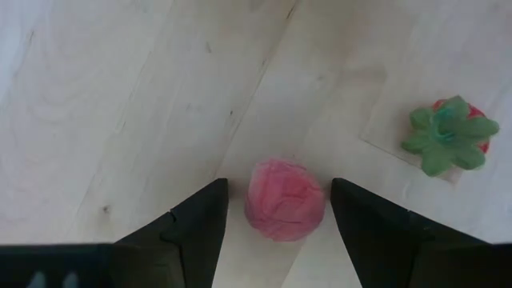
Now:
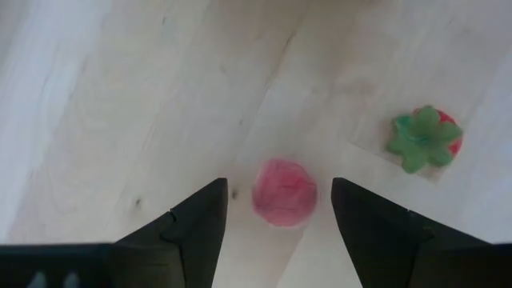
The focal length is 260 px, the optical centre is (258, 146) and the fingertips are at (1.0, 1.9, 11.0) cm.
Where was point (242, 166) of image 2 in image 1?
[232, 169]
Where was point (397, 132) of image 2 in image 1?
[415, 127]
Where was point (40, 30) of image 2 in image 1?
out of view
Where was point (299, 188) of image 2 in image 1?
[302, 196]
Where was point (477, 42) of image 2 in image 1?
out of view
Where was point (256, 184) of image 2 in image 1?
[251, 190]
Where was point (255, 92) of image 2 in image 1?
[246, 75]
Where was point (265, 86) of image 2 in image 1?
[260, 70]
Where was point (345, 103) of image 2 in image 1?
[354, 90]
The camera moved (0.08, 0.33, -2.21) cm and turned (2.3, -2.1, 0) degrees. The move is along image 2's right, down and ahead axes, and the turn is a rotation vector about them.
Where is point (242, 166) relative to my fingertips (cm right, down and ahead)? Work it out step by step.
In image 1: (232, 169)
Lens distortion: small
With the camera's turn undone = (232, 169) rotated by (-2.3, 2.1, 0) degrees = (242, 179)
Shift in y = 179 - 166 = 13 px
Pixels from centre = 179 - 146 = 33 px
Depth = (focal length * move down - pixels from centre * move ahead) / shift = (260 * 0.33 - 33 * (-2.21)) / 13 = (85.8 - (-72.93)) / 13 = 158.73 / 13 = 12.2 cm
Right of the camera = (x - centre x) * depth / focal length = (242 - 258) * 12.2 / 260 = -0.8 cm
Down from the camera = (y - centre y) * depth / focal length = (166 - 146) * 12.2 / 260 = 0.9 cm
Offset = (right, down, depth) - fingertips = (-0.8, 0.9, 12.2) - (1.0, 1.9, 11.0) = (-1.8, -1.0, 1.2) cm
Is that point where the fingertips would close? maybe
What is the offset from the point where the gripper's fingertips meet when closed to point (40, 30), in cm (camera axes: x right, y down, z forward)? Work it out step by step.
In image 1: out of view, so can't triangulate
Depth ≈ 14.0 cm
Right of the camera ≈ -11.9 cm
Down from the camera ≈ -6.3 cm
Offset = (right, down, depth) - fingertips = (-11.9, -6.3, 14.0) - (1.0, 1.9, 11.0) = (-12.9, -8.2, 3.0) cm
Is that point where the fingertips would close? no
